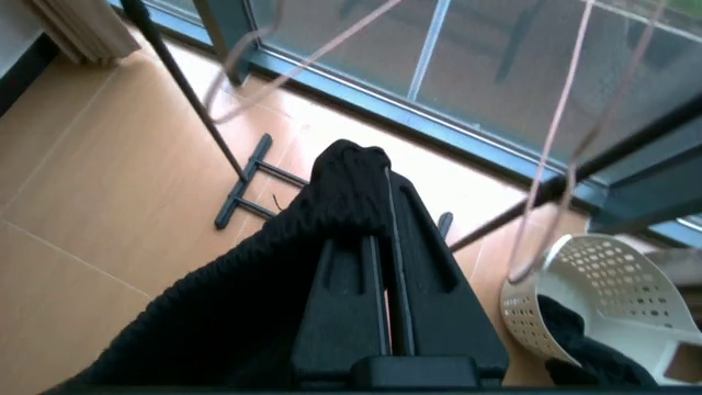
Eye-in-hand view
Question: i need the depth for the spot at 607,188
Report lengths in metres. Round it. Reply in plain English.
Answer: Around 1.3 metres.

Question: What's the camera's distance to the spot at 366,86? Report lengths in metres. Round it. Reply in plain English.
Answer: 1.4 metres from the camera.

Question: Quick one: depth of the spot at 273,110? Report lengths in metres. Round it. Reply in plain English.
Answer: Somewhere near 1.4 metres.

